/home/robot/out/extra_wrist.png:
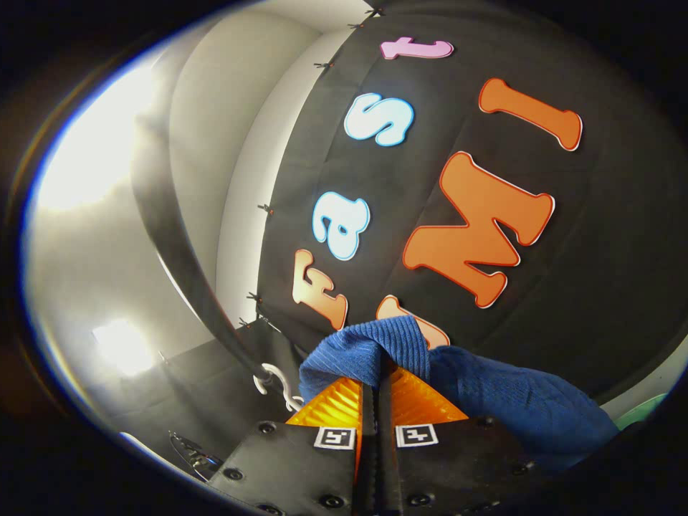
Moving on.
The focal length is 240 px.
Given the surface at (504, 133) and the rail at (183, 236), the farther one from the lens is the surface at (504, 133).
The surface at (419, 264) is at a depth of 631 millimeters.
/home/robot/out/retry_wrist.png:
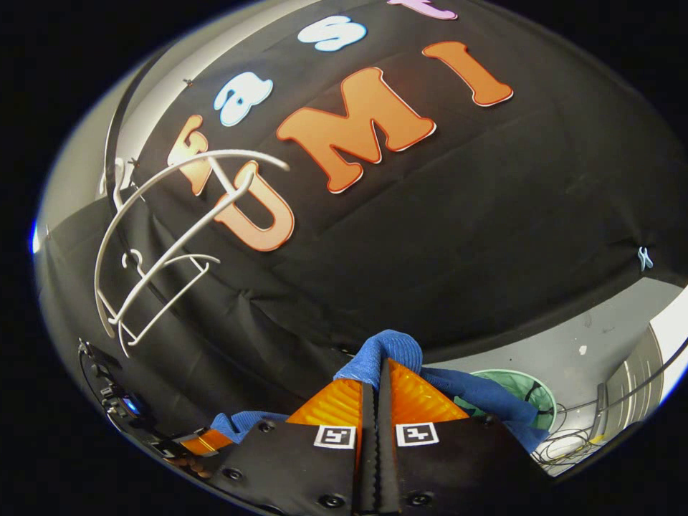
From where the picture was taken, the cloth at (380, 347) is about 137 millimeters away.
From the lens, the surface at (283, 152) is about 617 millimeters away.
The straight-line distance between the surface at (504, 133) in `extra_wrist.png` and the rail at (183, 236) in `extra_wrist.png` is 657 millimeters.
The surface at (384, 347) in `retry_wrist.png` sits 140 millimeters from the camera.
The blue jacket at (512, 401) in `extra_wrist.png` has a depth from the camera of 95 millimeters.
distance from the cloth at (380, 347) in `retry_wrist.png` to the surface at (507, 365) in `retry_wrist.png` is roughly 1213 millimeters
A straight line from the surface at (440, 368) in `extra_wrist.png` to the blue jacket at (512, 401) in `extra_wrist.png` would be 65 millimeters long.
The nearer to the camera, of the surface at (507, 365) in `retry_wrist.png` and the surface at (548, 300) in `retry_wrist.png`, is the surface at (548, 300) in `retry_wrist.png`.
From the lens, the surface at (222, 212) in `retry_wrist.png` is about 765 millimeters away.
